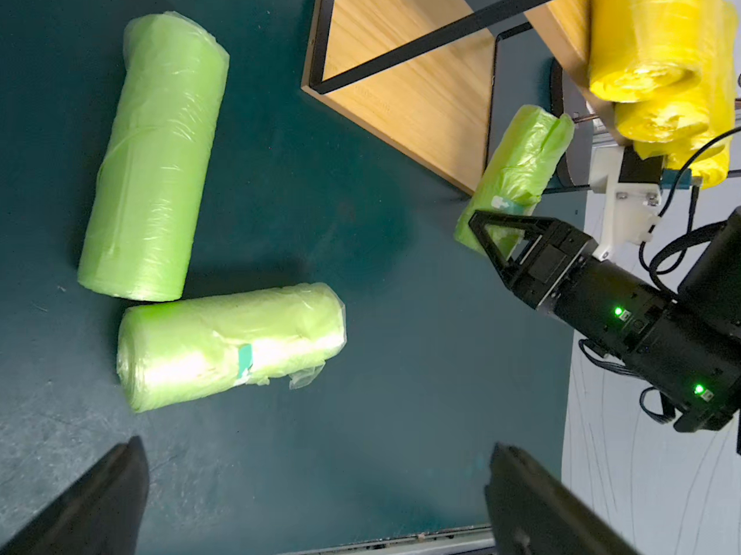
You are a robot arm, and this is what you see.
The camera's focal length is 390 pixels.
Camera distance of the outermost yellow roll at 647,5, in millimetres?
196
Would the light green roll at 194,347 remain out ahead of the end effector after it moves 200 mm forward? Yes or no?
no
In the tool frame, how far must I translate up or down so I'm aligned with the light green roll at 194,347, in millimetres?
50 down
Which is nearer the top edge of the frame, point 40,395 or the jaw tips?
point 40,395
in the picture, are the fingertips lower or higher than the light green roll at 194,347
lower
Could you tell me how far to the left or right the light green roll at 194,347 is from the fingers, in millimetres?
66 left
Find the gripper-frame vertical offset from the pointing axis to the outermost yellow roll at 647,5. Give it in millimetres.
100 up
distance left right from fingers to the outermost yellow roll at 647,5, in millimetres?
163 right
